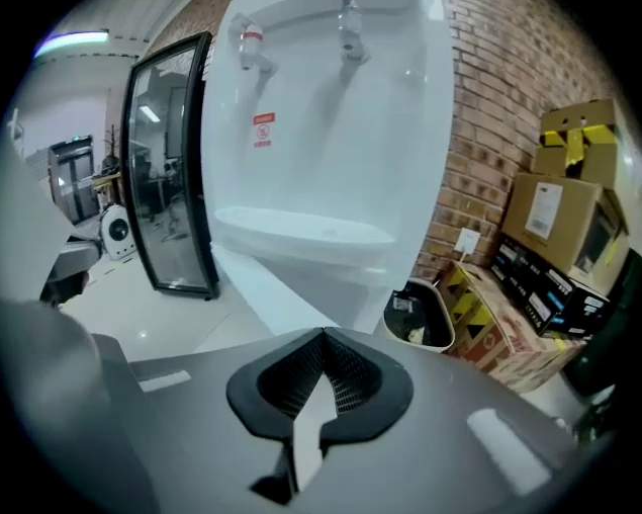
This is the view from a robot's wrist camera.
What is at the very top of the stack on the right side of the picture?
A cardboard box

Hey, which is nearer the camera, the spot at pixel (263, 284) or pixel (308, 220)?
spot at pixel (263, 284)

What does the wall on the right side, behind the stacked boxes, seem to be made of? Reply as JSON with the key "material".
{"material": "brick"}

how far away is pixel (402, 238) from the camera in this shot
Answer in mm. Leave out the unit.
137

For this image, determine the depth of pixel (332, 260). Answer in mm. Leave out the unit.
159

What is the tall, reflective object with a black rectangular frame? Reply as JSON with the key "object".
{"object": "mirror"}

